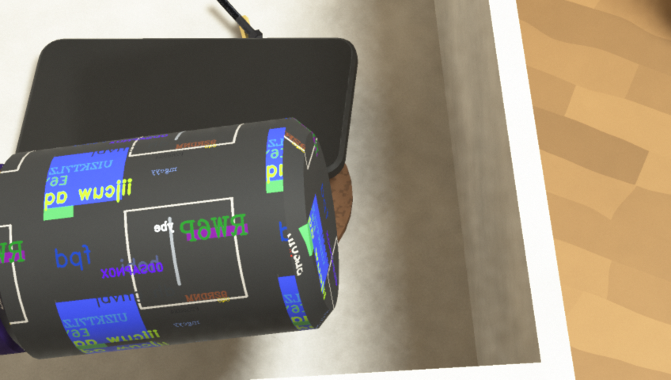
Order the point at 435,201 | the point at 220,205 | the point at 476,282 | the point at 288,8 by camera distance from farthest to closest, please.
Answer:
the point at 288,8 > the point at 435,201 > the point at 476,282 > the point at 220,205

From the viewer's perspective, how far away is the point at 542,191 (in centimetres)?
52.2

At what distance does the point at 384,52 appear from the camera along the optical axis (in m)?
0.768

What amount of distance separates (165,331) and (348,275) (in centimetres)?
14.6

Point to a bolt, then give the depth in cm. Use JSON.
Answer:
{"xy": [240, 20], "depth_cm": 76.3}

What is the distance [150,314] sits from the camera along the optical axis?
1.846ft

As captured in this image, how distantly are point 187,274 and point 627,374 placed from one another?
21.5 cm

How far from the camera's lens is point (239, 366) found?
67.7 cm

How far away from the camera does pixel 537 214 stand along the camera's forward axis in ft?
1.696

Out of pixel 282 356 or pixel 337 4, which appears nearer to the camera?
pixel 282 356

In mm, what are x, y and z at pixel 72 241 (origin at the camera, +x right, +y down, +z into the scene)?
(-90, 18, 557)

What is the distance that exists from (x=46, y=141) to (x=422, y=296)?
18.2 cm

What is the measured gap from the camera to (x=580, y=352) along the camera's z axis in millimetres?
682

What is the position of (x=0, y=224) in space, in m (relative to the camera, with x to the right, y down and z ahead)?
(-0.115, 0.012, 0.563)

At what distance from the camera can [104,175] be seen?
56.5 cm

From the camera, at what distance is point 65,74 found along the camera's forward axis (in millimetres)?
748

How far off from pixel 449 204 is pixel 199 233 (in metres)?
0.195

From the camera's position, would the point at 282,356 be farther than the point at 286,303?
Yes
